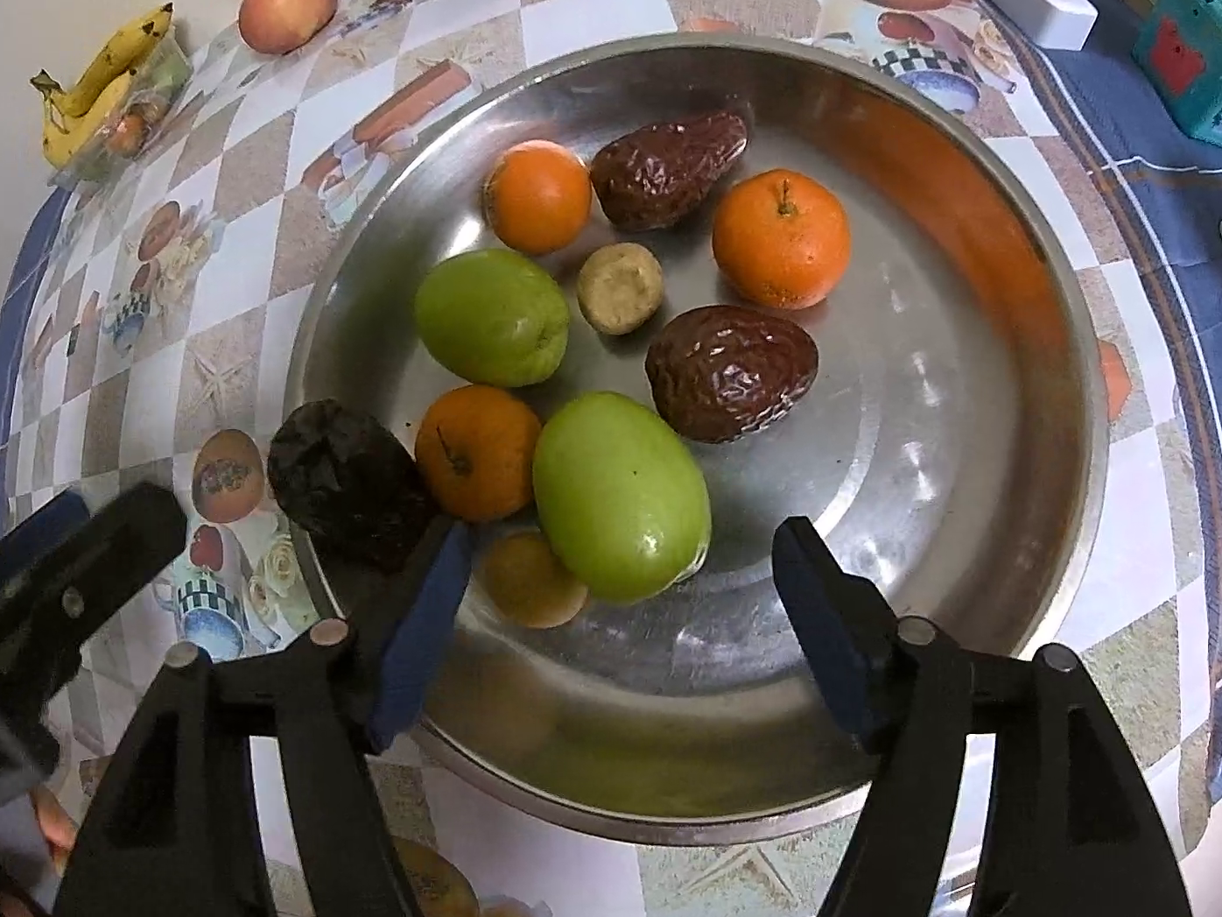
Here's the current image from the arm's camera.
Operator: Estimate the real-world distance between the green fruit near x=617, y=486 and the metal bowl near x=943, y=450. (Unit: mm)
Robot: 97 millimetres
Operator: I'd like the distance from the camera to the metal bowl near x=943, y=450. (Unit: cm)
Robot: 13.5 centimetres
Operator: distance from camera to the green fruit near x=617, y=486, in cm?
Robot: 11.3 centimetres
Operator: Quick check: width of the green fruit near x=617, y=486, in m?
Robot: 0.038 metres
